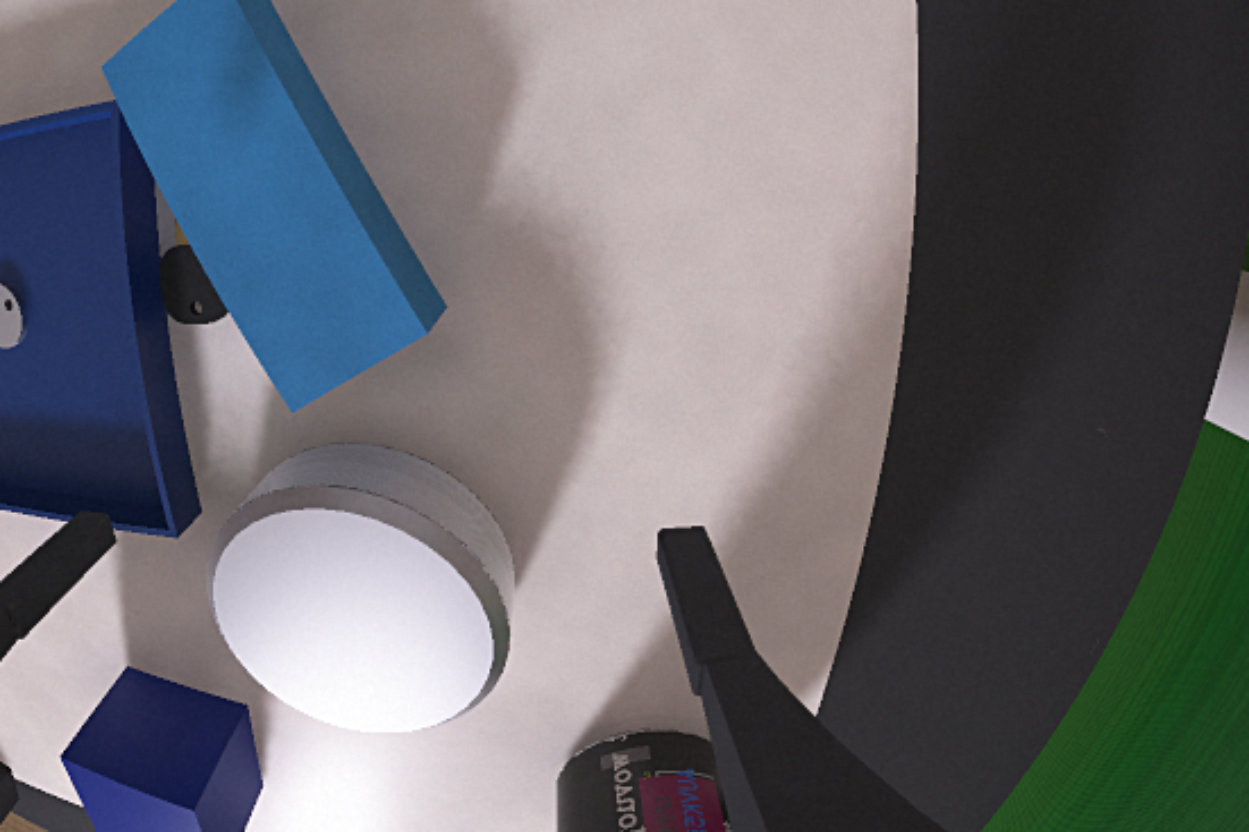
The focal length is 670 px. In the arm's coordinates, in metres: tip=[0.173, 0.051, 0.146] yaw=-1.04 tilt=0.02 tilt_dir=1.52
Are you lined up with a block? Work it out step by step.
Block: at (270, 189)
Going straight down, the gripper lands at: (419, 419)
Gap right in the picture ~ -0.024 m
Gap up in the picture ~ 0.064 m
Picture right, in the arm's axes = (cos(yaw), sin(yaw)) = (cos(-1.04), sin(-1.04)) = (0.506, -0.862)
Picture up, in the arm's axes = (-sin(yaw), cos(yaw)) = (0.862, 0.506)
Move = gap right * picture right + gap up * picture up = -0.024 * (0.506, -0.862) + 0.064 * (0.862, 0.506) = (0.043, 0.053) m
Target = tip + move = (0.173, 0.051) + (0.043, 0.053) = (0.216, 0.104) m
Length of the move = sqrt(0.043**2 + 0.053**2) = 0.068 m
Lined up (within 0.02 m)? 0.068 >= 0.02, so no
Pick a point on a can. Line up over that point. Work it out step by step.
Can: at (366, 588)
Going straight down, the gripper lands at: (419, 419)
Gap right in the picture ~ -0.011 m
Gap up in the picture ~ -0.032 m
Picture right, in the arm's axes = (cos(yaw), sin(yaw)) = (cos(-1.04), sin(-1.04)) = (0.506, -0.862)
Picture up, in the arm's axes = (-sin(yaw), cos(yaw)) = (0.862, 0.506)
Move = gap right * picture right + gap up * picture up = -0.011 * (0.506, -0.862) + (-0.032) * (0.862, 0.506) = (-0.033, -0.007) m
Target = tip + move = (0.173, 0.051) + (-0.033, -0.007) = (0.140, 0.044) m
Length of the move = sqrt((-0.033)**2 + (-0.007)**2) = 0.034 m
Lined up to begin with (within 0.02 m)? 0.034 >= 0.02, so no
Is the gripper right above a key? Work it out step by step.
Key: at (187, 286)
Going straight down, the gripper lands at: (419, 419)
Gap right in the picture ~ -0.065 m
Gap up in the picture ~ 0.039 m
Picture right, in the arm's axes = (cos(yaw), sin(yaw)) = (cos(-1.04), sin(-1.04)) = (0.506, -0.862)
Picture up, in the arm's axes = (-sin(yaw), cos(yaw)) = (0.862, 0.506)
Move = gap right * picture right + gap up * picture up = -0.065 * (0.506, -0.862) + 0.039 * (0.862, 0.506) = (0.001, 0.076) m
Target = tip + move = (0.173, 0.051) + (0.001, 0.076) = (0.174, 0.127) m
Length of the move = sqrt(0.001**2 + 0.076**2) = 0.076 m
Lined up (within 0.02 m)? 0.076 >= 0.02, so no
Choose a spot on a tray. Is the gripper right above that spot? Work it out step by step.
Tray: at (73, 350)
Going straight down, the gripper lands at: (419, 419)
Gap right in the picture ~ -0.112 m
Gap up in the picture ~ 0.022 m
Picture right, in the arm's axes = (cos(yaw), sin(yaw)) = (cos(-1.04), sin(-1.04)) = (0.506, -0.862)
Picture up, in the arm's axes = (-sin(yaw), cos(yaw)) = (0.862, 0.506)
Move = gap right * picture right + gap up * picture up = -0.112 * (0.506, -0.862) + 0.022 * (0.862, 0.506) = (-0.038, 0.108) m
Target = tip + move = (0.173, 0.051) + (-0.038, 0.108) = (0.135, 0.159) m
Length of the move = sqrt((-0.038)**2 + 0.108**2) = 0.114 m
Lined up (within 0.02 m)? 0.114 >= 0.02, so no
